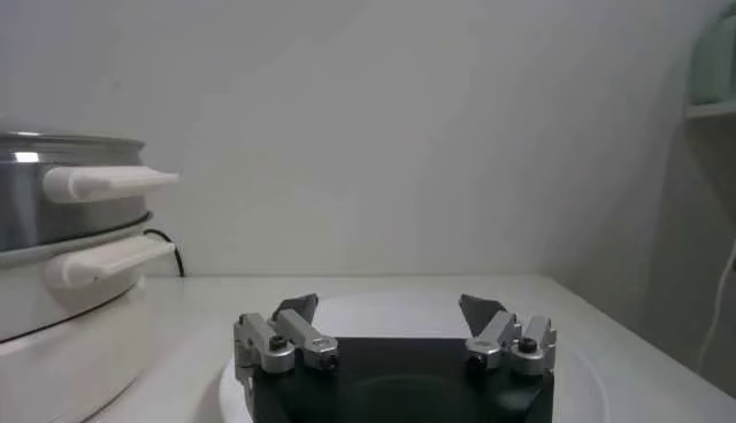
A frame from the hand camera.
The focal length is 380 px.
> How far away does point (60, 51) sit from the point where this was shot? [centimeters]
60.2 cm.
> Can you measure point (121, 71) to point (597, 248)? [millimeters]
856 mm.
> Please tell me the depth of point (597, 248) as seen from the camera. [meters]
0.656 m.
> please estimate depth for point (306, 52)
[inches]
23.7 in.
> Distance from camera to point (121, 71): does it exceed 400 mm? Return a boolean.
True
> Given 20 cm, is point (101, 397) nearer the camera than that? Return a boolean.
False
